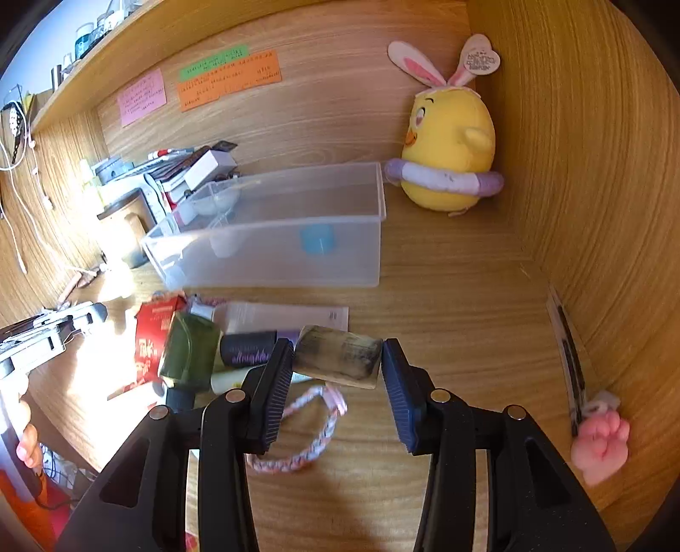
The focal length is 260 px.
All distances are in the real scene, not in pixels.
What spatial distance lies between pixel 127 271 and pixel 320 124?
41.2 cm

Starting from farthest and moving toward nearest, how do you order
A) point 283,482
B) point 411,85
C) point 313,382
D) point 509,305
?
point 411,85, point 509,305, point 313,382, point 283,482

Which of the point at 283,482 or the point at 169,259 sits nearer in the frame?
the point at 283,482

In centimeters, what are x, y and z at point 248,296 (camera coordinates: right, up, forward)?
(-8.7, -1.5, 25.6)

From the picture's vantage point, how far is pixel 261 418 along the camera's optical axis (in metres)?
0.07

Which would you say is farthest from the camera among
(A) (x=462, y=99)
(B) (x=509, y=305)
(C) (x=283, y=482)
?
(A) (x=462, y=99)

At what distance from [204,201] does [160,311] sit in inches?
7.61

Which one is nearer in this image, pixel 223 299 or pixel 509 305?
pixel 509 305

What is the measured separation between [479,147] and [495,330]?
0.17m

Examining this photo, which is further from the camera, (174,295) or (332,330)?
(174,295)

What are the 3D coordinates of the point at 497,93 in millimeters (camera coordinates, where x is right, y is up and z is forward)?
(217, 253, 232)

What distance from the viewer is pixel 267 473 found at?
0.410 ft

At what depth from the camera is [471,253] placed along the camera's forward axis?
0.859 ft

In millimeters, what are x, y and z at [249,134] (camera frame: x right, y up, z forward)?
(-152, 263, 398)

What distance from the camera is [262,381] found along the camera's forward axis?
80 millimetres

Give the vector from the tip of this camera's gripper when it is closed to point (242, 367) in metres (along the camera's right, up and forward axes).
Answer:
(-0.068, -0.025, 0.046)

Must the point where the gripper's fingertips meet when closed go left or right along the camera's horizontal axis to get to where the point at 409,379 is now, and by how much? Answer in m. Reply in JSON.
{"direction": "right", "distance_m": 0.024}

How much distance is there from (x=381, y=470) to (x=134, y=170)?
55.8 centimetres

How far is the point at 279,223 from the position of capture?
20.5 cm

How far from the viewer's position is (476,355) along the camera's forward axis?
0.17m

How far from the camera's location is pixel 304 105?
36.1 cm

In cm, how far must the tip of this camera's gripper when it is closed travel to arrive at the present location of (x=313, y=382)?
5.8

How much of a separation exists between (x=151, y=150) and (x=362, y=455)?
0.63m

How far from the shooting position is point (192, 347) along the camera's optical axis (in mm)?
164

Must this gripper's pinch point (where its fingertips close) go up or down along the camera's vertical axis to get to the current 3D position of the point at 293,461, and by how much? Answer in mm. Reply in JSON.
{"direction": "down", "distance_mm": 67}

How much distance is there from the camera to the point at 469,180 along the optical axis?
239 mm

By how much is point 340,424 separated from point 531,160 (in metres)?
0.32
